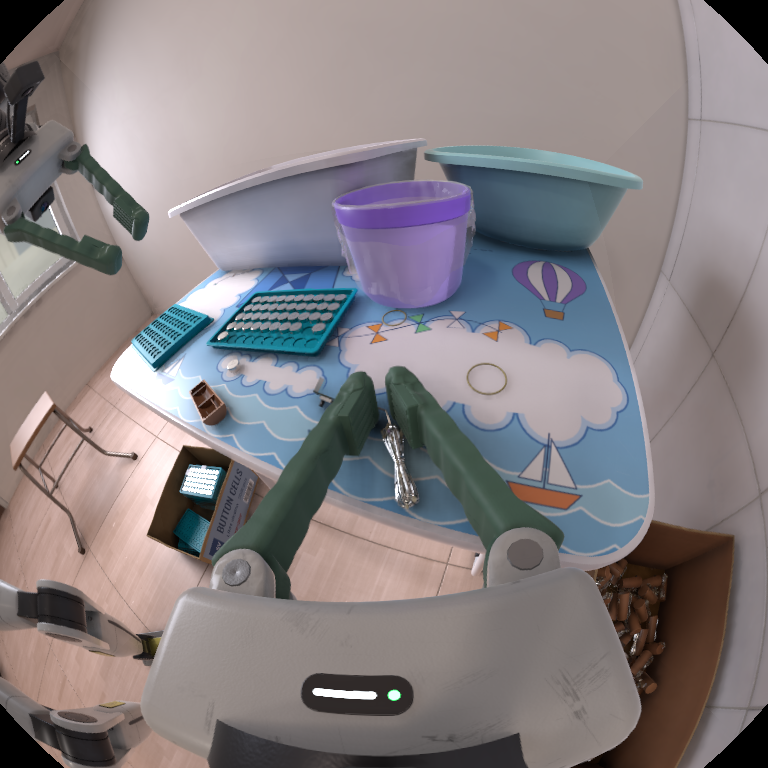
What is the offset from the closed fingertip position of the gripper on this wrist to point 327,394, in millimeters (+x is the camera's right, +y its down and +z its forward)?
(-37, 2, 25)

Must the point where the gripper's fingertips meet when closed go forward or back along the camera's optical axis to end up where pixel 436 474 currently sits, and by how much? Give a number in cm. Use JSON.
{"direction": "back", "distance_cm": 2.5}

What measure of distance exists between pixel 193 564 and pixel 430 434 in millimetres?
930

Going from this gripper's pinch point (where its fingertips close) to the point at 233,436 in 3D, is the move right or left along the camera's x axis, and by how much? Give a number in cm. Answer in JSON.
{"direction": "left", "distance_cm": 10.3}

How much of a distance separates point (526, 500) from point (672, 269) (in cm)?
85.1

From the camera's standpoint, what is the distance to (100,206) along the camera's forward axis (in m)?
1.200

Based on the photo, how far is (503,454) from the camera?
0.153 meters

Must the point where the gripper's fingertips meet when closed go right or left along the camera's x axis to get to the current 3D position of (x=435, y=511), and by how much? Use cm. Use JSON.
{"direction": "right", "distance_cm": 2.6}

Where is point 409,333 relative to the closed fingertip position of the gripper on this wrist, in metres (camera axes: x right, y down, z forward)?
(0.021, -0.045, 0.058)

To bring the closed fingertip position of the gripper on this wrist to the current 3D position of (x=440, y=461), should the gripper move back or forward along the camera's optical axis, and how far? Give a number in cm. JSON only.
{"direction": "back", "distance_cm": 5.7}

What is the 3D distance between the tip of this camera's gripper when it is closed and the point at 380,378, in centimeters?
3.0

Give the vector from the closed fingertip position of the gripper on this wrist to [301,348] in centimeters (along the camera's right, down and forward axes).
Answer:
(-6.3, -3.3, 5.1)

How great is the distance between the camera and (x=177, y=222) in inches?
44.16

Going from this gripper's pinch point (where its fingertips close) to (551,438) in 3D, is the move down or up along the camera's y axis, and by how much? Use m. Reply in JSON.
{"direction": "down", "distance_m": 0.026}

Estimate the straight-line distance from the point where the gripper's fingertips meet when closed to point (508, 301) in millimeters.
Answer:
157

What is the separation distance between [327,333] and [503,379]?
0.138 meters

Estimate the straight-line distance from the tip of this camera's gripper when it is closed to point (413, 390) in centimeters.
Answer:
3.1

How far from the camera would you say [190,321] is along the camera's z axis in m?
0.307

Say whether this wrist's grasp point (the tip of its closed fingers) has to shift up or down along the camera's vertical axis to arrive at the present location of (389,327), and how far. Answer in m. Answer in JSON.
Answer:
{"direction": "up", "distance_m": 0.052}

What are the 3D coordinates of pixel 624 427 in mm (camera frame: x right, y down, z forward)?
(152, 27, 146)
